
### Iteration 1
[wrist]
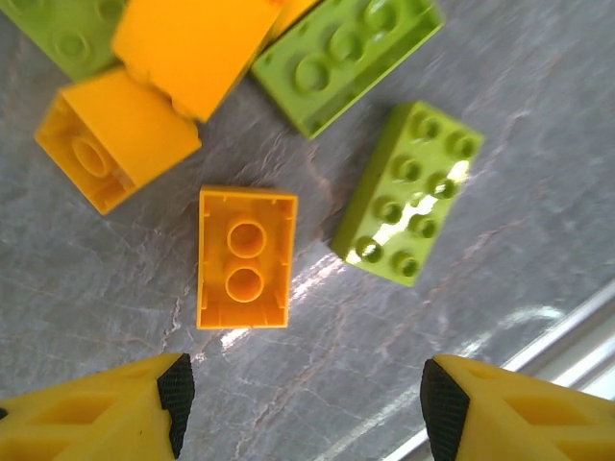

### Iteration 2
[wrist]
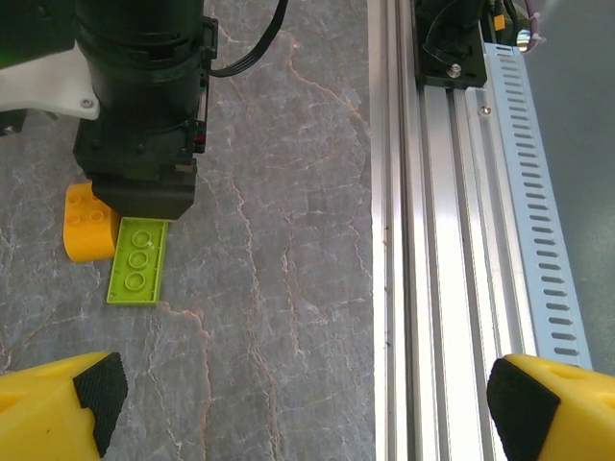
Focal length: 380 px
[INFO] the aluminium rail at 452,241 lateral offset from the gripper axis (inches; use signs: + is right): 4.6
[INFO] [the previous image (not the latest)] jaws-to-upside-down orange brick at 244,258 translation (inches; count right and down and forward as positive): (-0.9, -0.3, 1.7)
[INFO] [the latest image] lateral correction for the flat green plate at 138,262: left
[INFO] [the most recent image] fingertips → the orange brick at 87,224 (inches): 9.2
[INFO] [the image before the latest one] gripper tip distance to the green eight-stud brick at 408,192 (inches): 3.0
